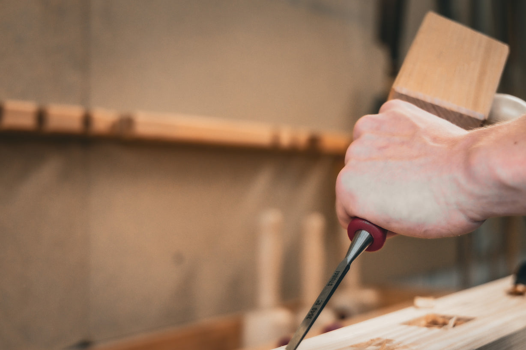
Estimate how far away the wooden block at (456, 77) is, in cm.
42.7
